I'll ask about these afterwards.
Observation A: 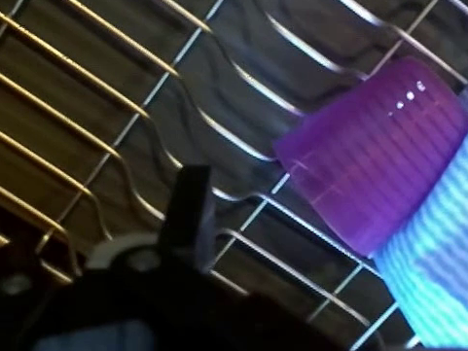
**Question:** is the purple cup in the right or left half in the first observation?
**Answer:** Right

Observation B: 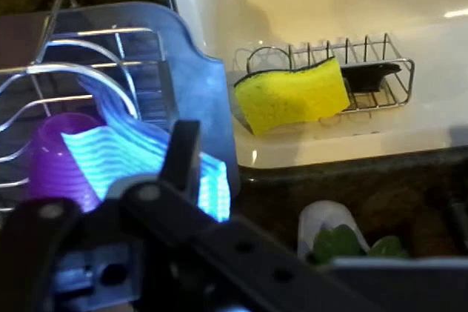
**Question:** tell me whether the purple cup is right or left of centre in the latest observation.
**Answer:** Left

